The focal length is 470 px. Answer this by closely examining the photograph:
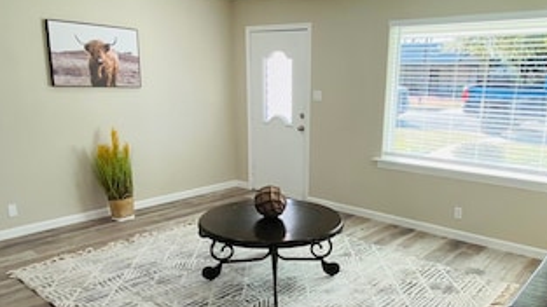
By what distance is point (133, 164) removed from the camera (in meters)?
5.26

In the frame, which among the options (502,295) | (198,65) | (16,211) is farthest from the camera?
(198,65)

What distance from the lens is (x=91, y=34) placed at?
15.8 ft

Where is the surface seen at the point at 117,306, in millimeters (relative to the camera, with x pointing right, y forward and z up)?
(-1003, 3109, -1015)

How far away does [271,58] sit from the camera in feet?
18.6

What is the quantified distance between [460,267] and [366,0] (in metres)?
2.70

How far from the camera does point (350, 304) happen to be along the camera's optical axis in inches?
118

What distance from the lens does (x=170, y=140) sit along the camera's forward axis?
5573mm

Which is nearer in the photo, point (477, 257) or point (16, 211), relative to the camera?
point (477, 257)

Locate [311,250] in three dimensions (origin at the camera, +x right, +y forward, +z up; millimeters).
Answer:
(320, 3622, -774)

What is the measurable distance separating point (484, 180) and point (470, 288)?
3.74ft

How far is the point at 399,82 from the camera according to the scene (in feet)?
14.8

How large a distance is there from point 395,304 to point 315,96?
9.15 ft

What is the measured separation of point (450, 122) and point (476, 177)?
56 centimetres

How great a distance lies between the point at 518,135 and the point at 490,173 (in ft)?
1.30

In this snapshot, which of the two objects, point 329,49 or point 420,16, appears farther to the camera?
point 329,49

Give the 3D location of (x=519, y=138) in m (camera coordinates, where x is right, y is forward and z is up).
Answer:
(2.09, 3.75, 0.12)

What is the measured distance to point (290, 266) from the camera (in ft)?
12.0

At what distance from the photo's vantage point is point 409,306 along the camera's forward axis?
295 cm

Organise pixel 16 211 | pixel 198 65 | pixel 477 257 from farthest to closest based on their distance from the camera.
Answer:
pixel 198 65 > pixel 16 211 > pixel 477 257

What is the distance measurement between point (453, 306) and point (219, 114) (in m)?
3.92

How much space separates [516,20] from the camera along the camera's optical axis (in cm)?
363
